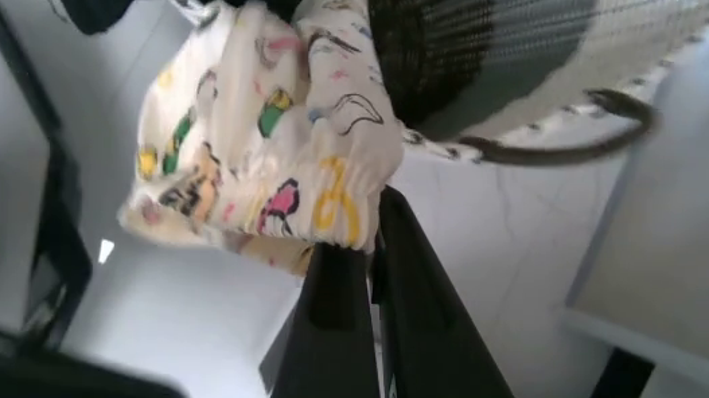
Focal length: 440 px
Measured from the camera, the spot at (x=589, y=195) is 1007 mm away.
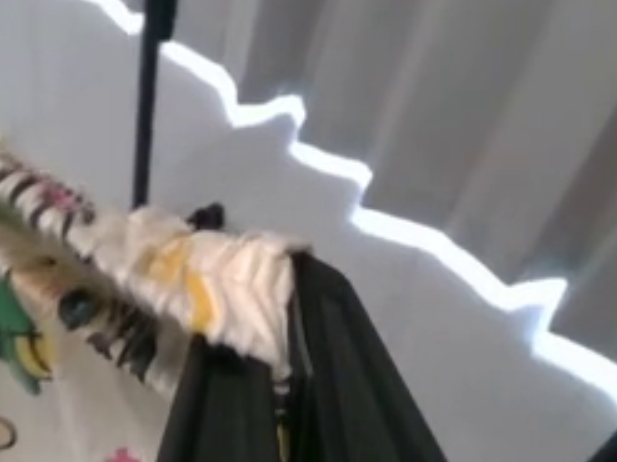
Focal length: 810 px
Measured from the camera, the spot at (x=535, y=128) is 1280 mm away.
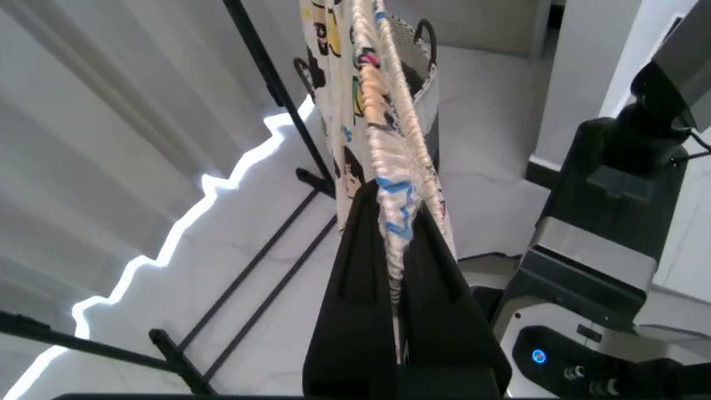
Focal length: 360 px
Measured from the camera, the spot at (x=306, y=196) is 1301 mm away.
